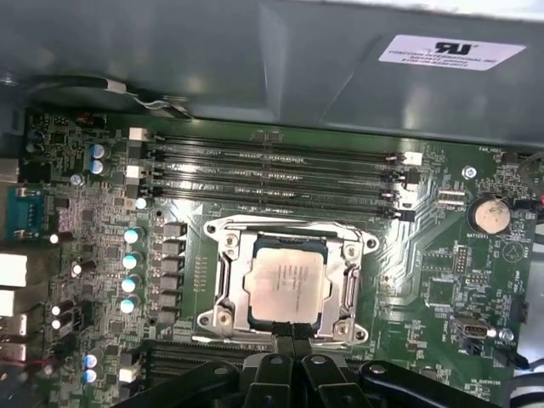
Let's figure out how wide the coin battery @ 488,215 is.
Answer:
24mm.
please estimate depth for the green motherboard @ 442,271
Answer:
202mm.
